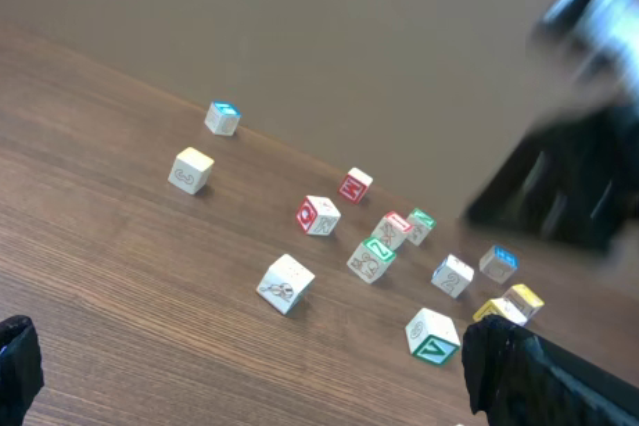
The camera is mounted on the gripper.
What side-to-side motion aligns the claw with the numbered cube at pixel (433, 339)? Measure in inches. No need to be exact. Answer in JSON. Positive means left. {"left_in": -6}
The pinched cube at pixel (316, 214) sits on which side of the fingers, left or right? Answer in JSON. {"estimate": "right"}
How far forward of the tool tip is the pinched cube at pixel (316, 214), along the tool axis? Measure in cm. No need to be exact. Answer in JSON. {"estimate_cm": 32}
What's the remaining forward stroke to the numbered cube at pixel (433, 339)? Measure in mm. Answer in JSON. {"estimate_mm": 202}
